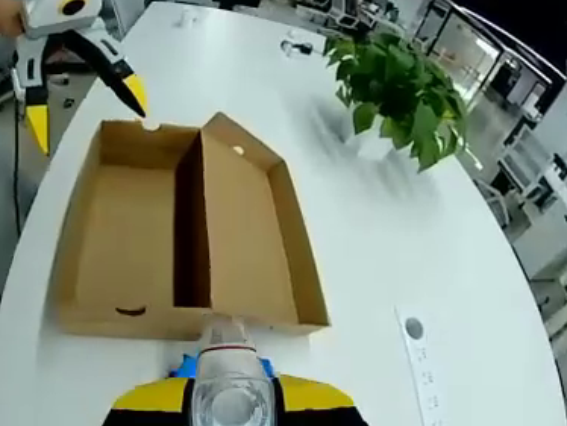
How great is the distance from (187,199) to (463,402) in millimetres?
557

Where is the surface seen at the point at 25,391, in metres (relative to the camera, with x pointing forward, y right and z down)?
(0.214, -0.267, 0.188)

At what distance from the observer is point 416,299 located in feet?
1.68

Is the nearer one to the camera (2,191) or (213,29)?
(2,191)

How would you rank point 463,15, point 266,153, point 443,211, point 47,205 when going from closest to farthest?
point 47,205 → point 266,153 → point 443,211 → point 463,15

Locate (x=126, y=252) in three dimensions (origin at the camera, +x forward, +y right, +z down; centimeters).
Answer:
(37.4, -20.1, 4.9)

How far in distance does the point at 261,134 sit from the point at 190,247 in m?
0.36

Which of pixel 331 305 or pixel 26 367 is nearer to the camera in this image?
pixel 26 367

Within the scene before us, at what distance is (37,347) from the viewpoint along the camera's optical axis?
251mm

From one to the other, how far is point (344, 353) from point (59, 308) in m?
0.35

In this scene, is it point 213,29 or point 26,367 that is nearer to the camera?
point 26,367

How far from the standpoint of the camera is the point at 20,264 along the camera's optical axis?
30.1cm

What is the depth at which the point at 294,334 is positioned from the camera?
382 millimetres

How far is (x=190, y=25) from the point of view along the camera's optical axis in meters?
1.08

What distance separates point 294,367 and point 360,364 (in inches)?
3.90

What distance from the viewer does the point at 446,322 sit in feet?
1.65

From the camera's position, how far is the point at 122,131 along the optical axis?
41.7cm

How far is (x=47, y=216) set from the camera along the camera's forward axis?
1.187 ft

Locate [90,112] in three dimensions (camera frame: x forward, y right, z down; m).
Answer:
(0.537, -0.379, -0.212)

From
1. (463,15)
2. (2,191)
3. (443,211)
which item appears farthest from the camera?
(463,15)

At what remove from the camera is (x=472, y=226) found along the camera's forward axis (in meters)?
0.77

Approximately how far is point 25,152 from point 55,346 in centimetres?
161.7

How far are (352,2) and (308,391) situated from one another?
6122 mm
